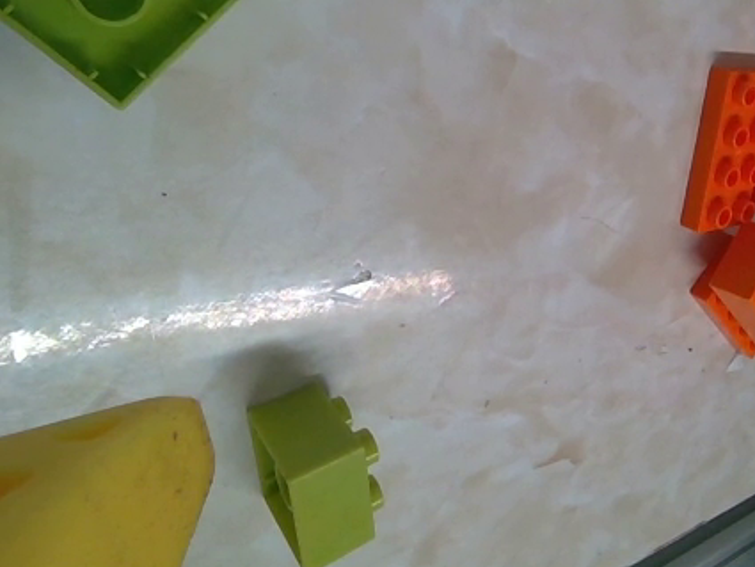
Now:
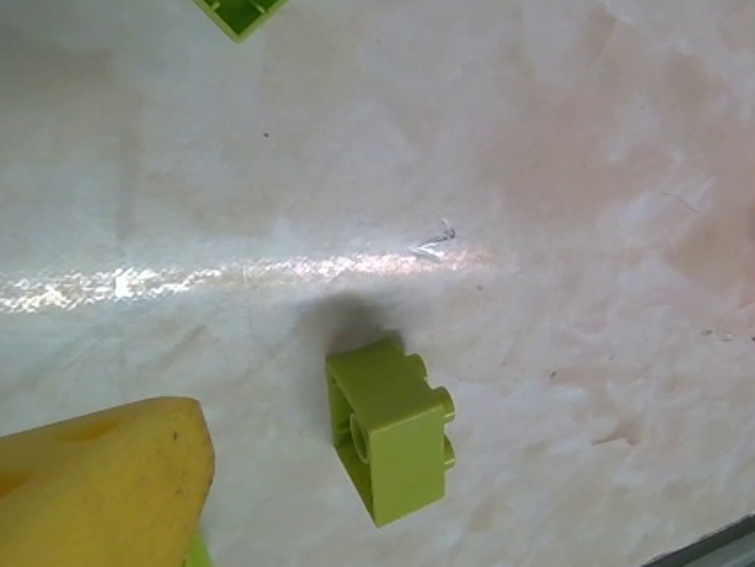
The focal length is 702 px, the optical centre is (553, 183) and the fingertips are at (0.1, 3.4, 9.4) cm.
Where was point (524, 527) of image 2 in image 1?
[472, 556]
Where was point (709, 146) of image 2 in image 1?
[625, 168]
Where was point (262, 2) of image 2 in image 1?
[143, 68]
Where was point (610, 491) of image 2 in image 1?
[557, 512]
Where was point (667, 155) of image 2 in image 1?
[582, 180]
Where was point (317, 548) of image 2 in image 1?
out of view
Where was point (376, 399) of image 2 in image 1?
[295, 448]
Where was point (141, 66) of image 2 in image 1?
[24, 138]
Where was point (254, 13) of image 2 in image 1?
[136, 79]
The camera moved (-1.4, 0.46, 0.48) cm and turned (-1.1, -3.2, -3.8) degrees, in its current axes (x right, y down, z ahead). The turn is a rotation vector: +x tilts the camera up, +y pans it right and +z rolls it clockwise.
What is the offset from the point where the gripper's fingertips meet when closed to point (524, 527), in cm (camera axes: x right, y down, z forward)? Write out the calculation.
In image 1: (472, 556)
Lens distortion: small
With the camera's turn undone = (472, 556) rotated by (1.1, 3.2, 3.8) degrees = (488, 532)
Disparity in x = 488 - 524 = -36 px
Pixels from centre = 488 - 553 = -65 px
Depth = (focal length * move right - pixels from centre * move ahead) / disparity = (702 * (-1.4) - (-65) * 0.48) / (-36) = (-982.8 - (-31.2)) / (-36) = -951.6 / (-36) = 26.4 cm
Right of the camera = (x - centre x) * depth / focal length = (524 - 553) * 26.4 / 702 = -1.1 cm
Down from the camera = (y - centre y) * depth / focal length = (527 - 183) * 26.4 / 702 = 12.9 cm
Offset = (right, down, depth) - fingertips = (-1.1, 12.9, 26.4) - (0.1, 3.4, 9.4) = (-1.2, 9.5, 17.0) cm
Is that point where the fingertips would close? no
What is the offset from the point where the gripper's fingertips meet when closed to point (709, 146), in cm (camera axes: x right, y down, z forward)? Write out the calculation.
In image 1: (625, 168)
Lens distortion: small
With the camera's turn undone = (625, 168) rotated by (1.1, 3.2, 3.8) degrees = (666, 161)
Disparity in x = 666 - 709 = -43 px
Pixels from centre = 666 - 553 = 113 px
Depth = (focal length * move right - pixels from centre * move ahead) / disparity = (702 * (-1.4) - 113 * 0.48) / (-43) = (-982.8 - 54.24) / (-43) = -1037.04 / (-43) = 24.1 cm
Right of the camera = (x - centre x) * depth / focal length = (709 - 553) * 24.1 / 702 = 5.4 cm
Down from the camera = (y - centre y) * depth / focal length = (146 - 183) * 24.1 / 702 = -1.3 cm
Offset = (right, down, depth) - fingertips = (5.4, -1.3, 24.1) - (0.1, 3.4, 9.4) = (5.3, -4.7, 14.7) cm
Is that point where the fingertips would close? no
